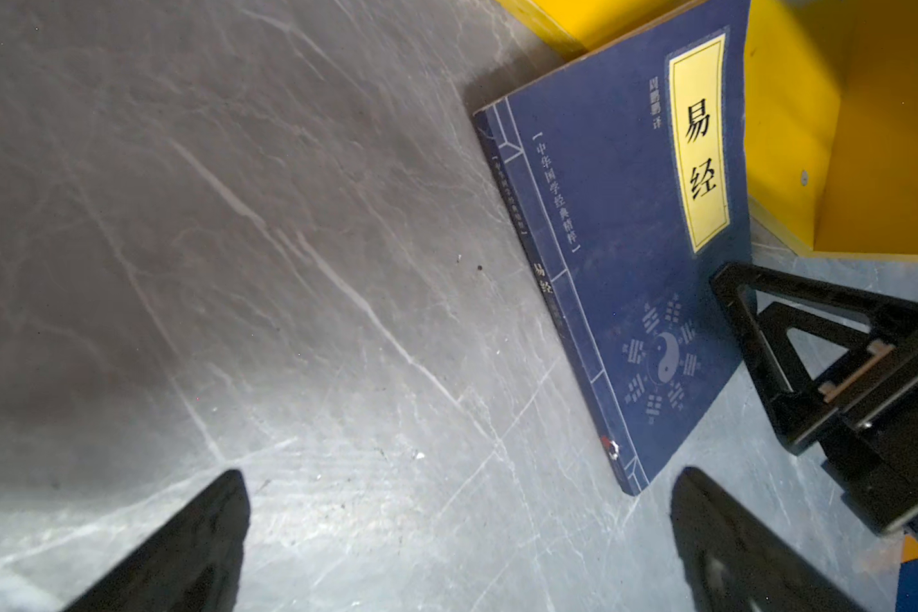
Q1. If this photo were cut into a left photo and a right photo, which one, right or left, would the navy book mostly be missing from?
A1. Left.

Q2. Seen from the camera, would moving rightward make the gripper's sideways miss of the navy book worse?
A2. No.

